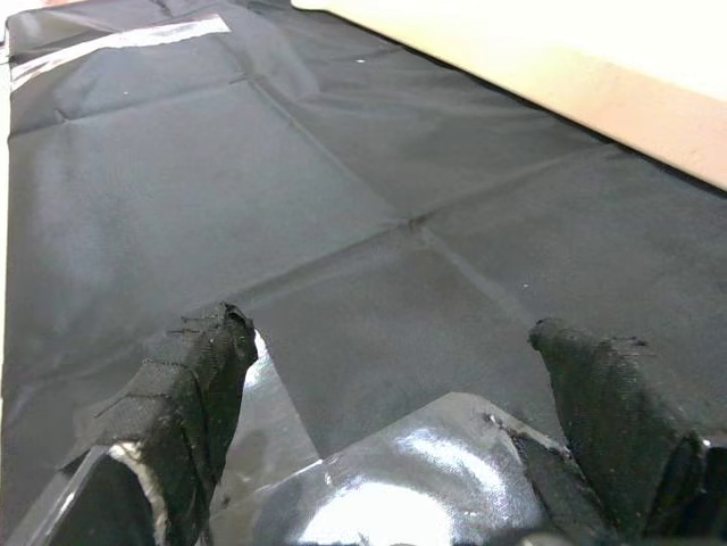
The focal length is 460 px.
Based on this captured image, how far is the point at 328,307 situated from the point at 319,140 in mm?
123

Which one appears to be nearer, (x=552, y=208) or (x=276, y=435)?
(x=276, y=435)

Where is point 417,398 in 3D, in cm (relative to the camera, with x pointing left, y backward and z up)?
(-1.4, -13.4, -3.6)

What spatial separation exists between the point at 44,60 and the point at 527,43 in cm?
35.2

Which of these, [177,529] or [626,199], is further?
[626,199]

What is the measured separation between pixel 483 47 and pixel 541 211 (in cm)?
14.0

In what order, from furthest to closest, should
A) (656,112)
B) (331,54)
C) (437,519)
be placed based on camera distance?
(331,54)
(656,112)
(437,519)

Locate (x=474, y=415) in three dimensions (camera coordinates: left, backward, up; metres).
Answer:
(-0.029, -0.128, -0.039)

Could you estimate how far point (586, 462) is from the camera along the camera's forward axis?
0.277 feet

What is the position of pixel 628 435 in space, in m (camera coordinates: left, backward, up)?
(-0.041, -0.072, -0.025)

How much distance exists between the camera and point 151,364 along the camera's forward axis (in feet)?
0.242

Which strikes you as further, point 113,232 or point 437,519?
point 113,232

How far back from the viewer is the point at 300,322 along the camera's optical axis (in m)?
0.159

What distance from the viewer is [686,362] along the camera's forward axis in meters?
0.139

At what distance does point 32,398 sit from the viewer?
141mm

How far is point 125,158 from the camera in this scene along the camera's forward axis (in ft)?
0.803

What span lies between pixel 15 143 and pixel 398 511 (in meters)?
0.296

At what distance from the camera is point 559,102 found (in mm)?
244

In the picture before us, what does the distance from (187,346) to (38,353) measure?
0.360ft

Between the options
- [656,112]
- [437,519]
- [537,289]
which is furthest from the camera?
[656,112]

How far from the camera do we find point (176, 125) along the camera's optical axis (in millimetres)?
269

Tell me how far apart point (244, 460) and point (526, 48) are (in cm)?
25.1

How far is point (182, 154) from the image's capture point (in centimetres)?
24.6
